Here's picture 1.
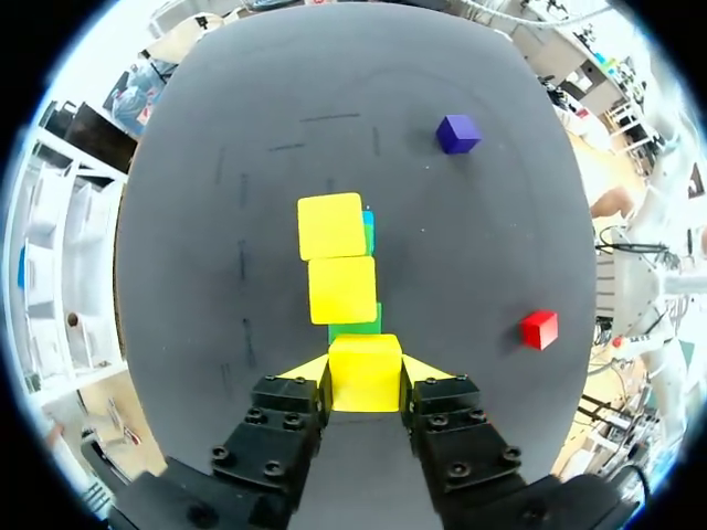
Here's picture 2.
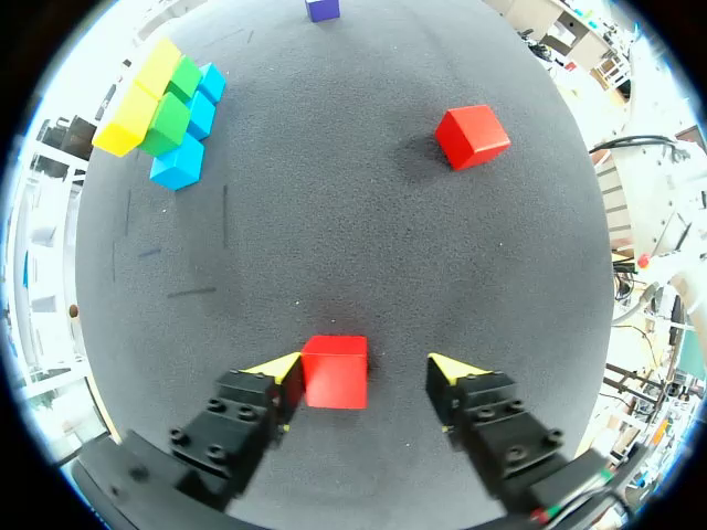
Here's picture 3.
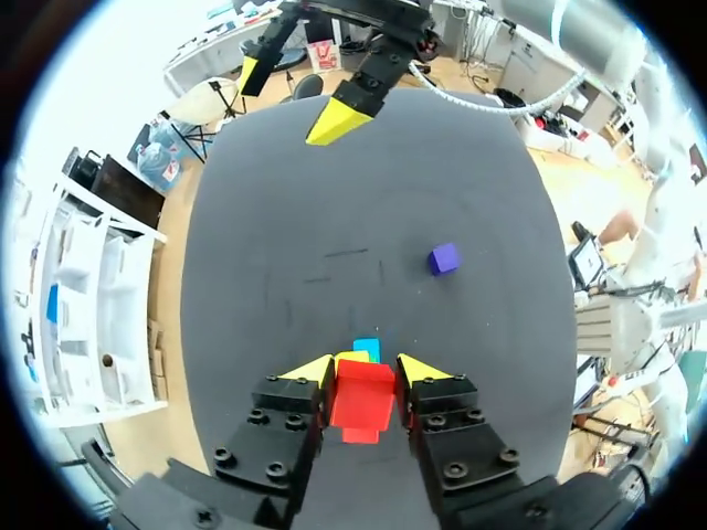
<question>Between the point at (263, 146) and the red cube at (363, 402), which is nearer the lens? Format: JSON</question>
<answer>{"answer": "red cube at (363, 402)"}</answer>
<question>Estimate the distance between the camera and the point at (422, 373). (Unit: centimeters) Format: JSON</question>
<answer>{"answer_cm": 8.5}</answer>
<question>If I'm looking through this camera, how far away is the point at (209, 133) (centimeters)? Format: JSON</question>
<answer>{"answer_cm": 112.9}</answer>
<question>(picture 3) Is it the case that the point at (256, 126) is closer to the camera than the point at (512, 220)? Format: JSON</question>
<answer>{"answer": false}</answer>
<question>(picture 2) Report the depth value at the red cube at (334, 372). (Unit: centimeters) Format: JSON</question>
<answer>{"answer_cm": 9.4}</answer>
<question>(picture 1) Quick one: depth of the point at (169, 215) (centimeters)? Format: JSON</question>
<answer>{"answer_cm": 18.3}</answer>
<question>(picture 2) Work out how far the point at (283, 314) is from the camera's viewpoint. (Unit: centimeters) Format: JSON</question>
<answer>{"answer_cm": 12.7}</answer>
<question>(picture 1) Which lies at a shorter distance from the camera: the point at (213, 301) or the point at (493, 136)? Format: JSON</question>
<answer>{"answer": "point at (213, 301)"}</answer>
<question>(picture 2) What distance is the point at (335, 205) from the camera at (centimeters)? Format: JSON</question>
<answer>{"answer_cm": 12.8}</answer>
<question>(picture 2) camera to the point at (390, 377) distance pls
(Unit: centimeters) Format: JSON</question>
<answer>{"answer_cm": 12.7}</answer>
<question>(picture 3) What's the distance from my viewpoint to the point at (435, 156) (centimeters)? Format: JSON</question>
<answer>{"answer_cm": 35.1}</answer>
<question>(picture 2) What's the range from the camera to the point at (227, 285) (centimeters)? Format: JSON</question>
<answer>{"answer_cm": 12.7}</answer>
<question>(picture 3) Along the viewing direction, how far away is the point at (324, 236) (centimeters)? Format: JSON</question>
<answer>{"answer_cm": 32.5}</answer>
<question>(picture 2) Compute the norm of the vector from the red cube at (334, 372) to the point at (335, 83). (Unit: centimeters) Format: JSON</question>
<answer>{"answer_cm": 18.4}</answer>
